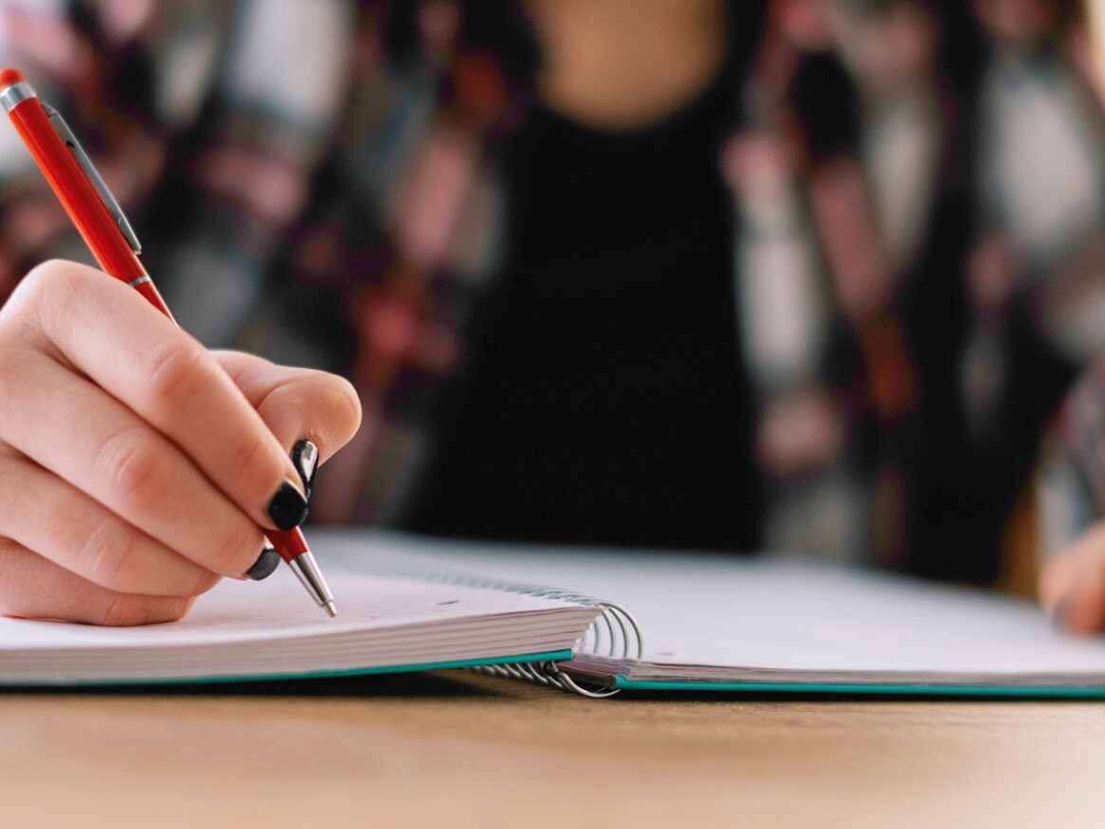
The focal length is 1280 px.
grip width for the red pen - 0.9 cm
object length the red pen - 13.1 cm
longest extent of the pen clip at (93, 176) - 3.7 cm
